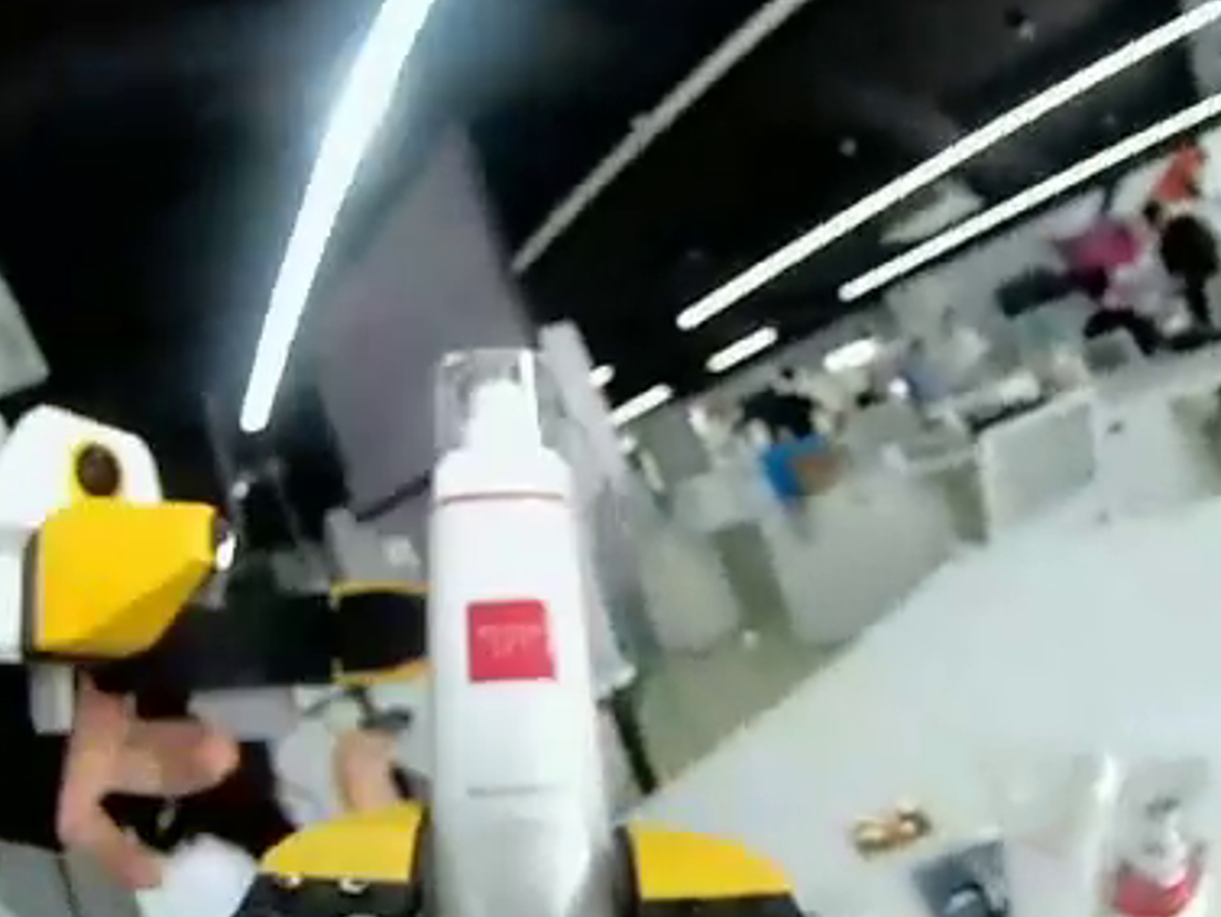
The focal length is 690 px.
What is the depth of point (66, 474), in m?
0.188
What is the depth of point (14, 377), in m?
2.318
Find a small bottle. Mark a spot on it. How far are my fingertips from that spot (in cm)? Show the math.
Where the fingertips would meet: at (586, 784), depth ≈ 12.8 cm
Small bottle: at (519, 795), depth ≈ 9.9 cm
Ahead = object depth - fingertip depth = 9.9 - 12.8 = -2.9 cm
Right of the fingertips ≈ -1.3 cm
Down from the fingertips ≈ -1.1 cm
Straight-line distance = √(ahead² + right² + down²) = √((-2.9)² + (-1.3)² + (-1.1)²) = 3.4 cm
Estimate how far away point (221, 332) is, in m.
3.520
